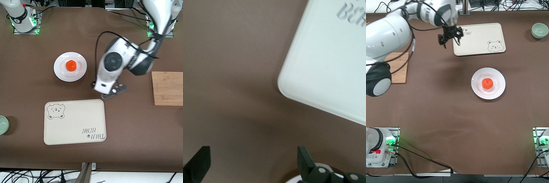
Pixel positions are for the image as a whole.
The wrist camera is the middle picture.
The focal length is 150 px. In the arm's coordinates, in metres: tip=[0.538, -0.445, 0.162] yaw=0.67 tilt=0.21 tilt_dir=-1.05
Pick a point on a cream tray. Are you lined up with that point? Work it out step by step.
Cream tray: pixel (331, 68)
Going straight down, the gripper lands at: (261, 98)
Error right in the picture ≈ 0.149 m
Error up in the picture ≈ 0.064 m
Picture right, in the arm's axes = (cos(yaw), sin(yaw)) = (cos(0.67), sin(0.67)) = (0.784, 0.621)
Picture up, in the arm's axes = (-sin(yaw), cos(yaw)) = (-0.621, 0.784)
Move = error right × picture right + error up × picture up = 0.149 × (0.784, 0.621) + 0.064 × (-0.621, 0.784) = (0.077, 0.143) m
New position = tip + move = (0.538, -0.445) + (0.077, 0.143) = (0.615, -0.302) m
Distance to move = √(0.077² + 0.143²) = 0.162 m
Lined up (within 0.02 m)? 0.162 ≥ 0.02, so no
